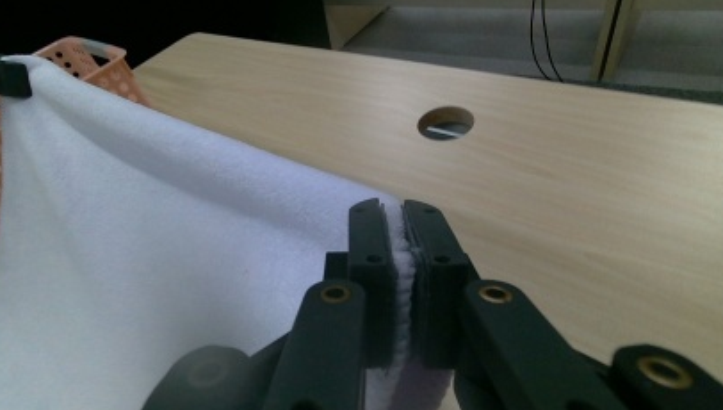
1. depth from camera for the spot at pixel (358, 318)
0.063 m.
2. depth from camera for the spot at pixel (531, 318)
0.063 m.
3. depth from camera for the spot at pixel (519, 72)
1.448 m.
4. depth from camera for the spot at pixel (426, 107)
0.366 m.
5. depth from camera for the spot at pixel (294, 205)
0.142 m.
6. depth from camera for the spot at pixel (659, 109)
0.297 m.
